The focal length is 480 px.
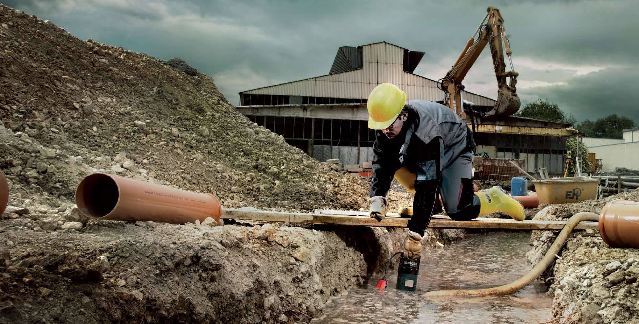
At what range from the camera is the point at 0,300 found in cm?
216

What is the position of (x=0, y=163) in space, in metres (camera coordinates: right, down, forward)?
(-3.30, 0.02, 5.15)

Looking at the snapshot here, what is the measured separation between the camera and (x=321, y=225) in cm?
542

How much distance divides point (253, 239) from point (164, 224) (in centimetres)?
73

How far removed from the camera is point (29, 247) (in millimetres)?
2765

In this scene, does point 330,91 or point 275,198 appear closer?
point 275,198

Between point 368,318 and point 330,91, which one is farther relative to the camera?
point 330,91

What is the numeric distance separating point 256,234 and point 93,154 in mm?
4069

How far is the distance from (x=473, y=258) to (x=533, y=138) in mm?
17678

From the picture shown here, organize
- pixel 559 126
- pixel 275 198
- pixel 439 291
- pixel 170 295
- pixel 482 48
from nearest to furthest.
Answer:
pixel 170 295, pixel 439 291, pixel 275 198, pixel 482 48, pixel 559 126

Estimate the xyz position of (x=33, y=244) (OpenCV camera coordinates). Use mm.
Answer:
(-1652, 474, 2872)

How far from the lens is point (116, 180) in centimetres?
366

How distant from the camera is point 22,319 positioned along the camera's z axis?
2.16m

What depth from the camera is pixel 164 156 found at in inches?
330

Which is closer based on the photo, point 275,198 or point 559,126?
point 275,198

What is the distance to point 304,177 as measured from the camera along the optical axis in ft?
33.0

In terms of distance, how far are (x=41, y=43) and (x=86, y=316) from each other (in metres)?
9.14

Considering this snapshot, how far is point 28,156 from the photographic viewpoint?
554 centimetres

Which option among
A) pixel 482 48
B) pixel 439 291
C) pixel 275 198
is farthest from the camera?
pixel 482 48

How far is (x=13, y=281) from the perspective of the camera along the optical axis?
2.30 m

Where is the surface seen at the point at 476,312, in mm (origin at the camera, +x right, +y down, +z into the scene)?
(1398, 1336, 4277)

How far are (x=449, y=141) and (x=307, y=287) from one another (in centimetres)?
187

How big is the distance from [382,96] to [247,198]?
14.5 feet
